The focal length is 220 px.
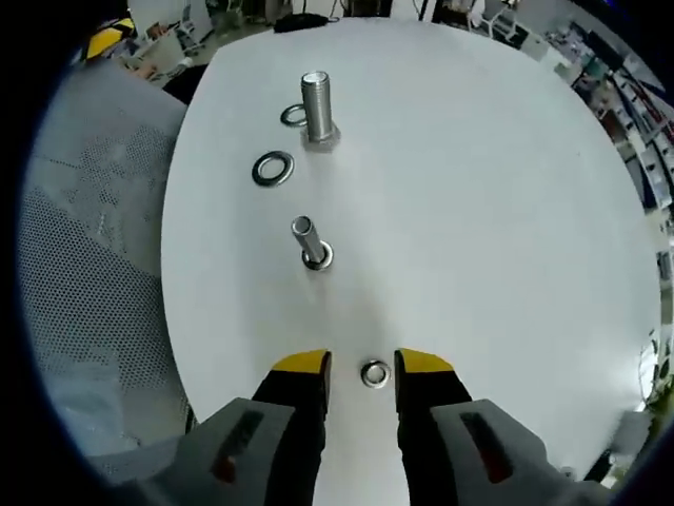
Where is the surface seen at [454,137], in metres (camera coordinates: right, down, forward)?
(0.101, -0.115, 0.183)

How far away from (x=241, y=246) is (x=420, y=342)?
143 millimetres

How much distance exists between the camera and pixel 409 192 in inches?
6.45

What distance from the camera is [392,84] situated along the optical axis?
0.20 meters

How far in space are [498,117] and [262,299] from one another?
33.0cm

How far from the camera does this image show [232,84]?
208 millimetres

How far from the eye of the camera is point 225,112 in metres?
0.19

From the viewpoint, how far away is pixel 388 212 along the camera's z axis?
0.16 metres

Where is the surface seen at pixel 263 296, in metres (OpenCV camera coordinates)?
(-0.060, 0.029, 0.142)

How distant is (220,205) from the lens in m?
0.16

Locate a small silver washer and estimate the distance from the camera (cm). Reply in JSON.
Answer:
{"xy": [374, 373], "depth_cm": 13.1}

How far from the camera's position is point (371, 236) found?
154 millimetres

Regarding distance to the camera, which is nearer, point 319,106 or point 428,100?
point 319,106

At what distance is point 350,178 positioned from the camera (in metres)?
0.17

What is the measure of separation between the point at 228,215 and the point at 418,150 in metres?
0.17

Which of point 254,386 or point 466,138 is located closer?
point 254,386

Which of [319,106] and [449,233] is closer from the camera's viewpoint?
[319,106]

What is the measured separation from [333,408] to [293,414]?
0.08 m
